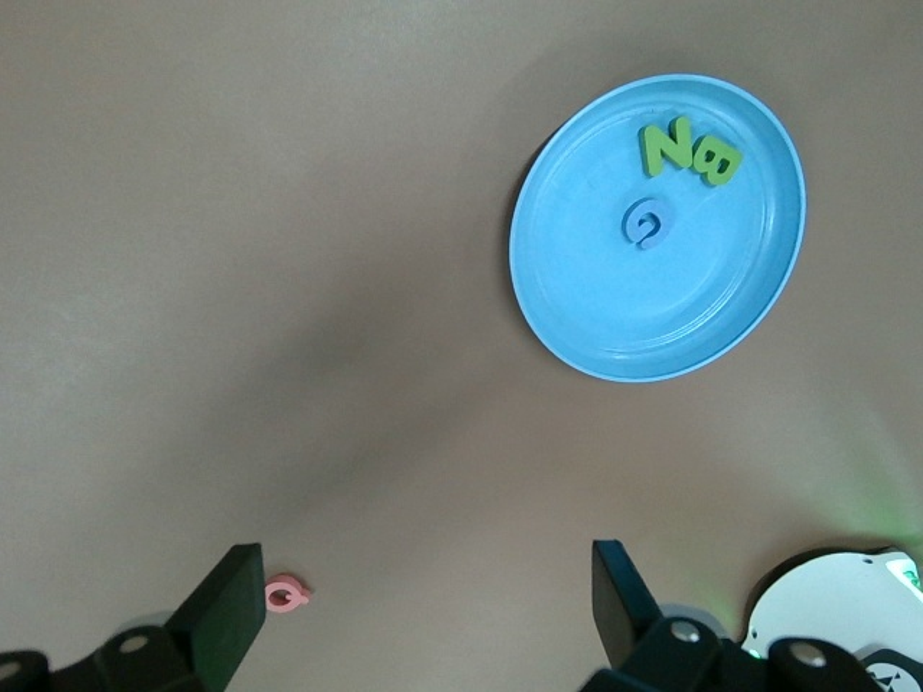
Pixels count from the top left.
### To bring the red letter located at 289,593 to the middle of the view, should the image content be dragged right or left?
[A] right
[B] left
A

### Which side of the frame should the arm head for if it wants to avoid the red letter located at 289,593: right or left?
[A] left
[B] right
B

